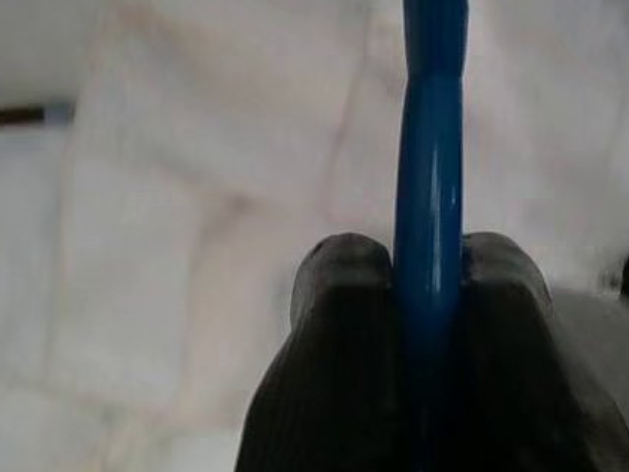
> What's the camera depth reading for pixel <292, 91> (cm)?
Approx. 63.3 centimetres.
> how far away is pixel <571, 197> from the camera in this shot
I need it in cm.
Approx. 61.1 centimetres.
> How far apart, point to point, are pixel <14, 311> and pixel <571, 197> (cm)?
Approx. 60.5 centimetres.
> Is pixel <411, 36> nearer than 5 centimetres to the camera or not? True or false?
False.
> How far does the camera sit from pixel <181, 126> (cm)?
Approx. 64.9 centimetres.
